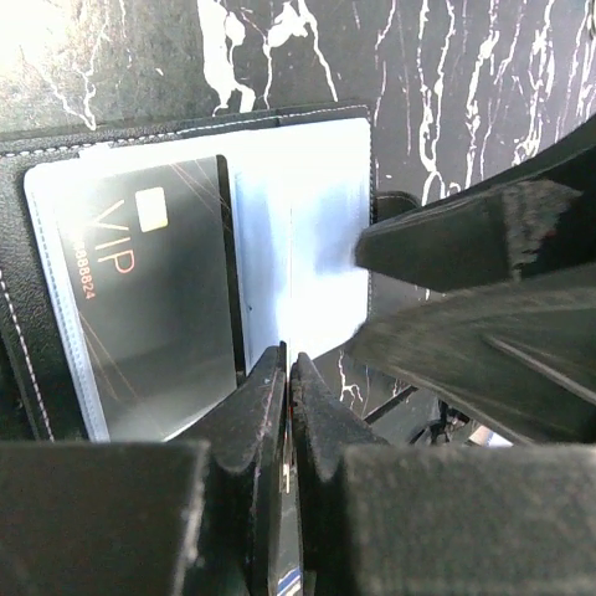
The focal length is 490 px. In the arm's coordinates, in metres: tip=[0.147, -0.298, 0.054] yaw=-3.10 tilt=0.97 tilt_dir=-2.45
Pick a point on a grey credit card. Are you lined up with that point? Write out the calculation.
Grey credit card: pixel (144, 261)
Spot straight below the gripper: (227, 338)
Offset right in the image ≈ -0.029 m
Offset up in the image ≈ 0.033 m
Image right, in the arm's axes = (cos(yaw), sin(yaw)) = (cos(-3.10), sin(-3.10)) = (-0.999, -0.042)
Image up, in the arm's axes = (-sin(yaw), cos(yaw)) = (0.042, -0.999)
Move = offset right · image right + offset up · image up = -0.029 · (-0.999, -0.042) + 0.033 · (0.042, -0.999) = (0.030, -0.032) m
Goal = tip + move = (0.147, -0.298) + (0.030, -0.032) = (0.177, -0.330) m
Distance to move = √(0.030² + (-0.032)²) = 0.044 m
Lined up (within 0.02 m)? 0.044 ≥ 0.02, so no
